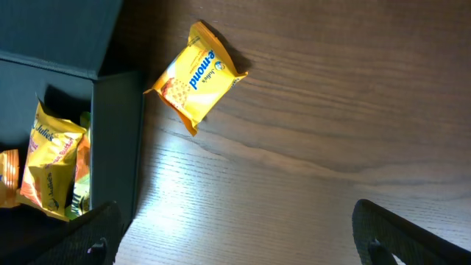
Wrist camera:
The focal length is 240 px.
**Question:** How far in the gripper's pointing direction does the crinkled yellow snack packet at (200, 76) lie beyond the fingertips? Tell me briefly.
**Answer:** Estimated 130 millimeters.

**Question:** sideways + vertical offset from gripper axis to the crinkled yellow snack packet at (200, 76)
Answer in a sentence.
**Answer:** Shift 28 millimeters left and 29 millimeters up.

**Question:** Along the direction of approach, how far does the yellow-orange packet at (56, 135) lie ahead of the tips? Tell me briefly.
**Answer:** Around 117 millimeters forward.

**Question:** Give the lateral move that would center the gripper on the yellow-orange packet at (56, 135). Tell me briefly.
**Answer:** From here, 158 millimeters left.

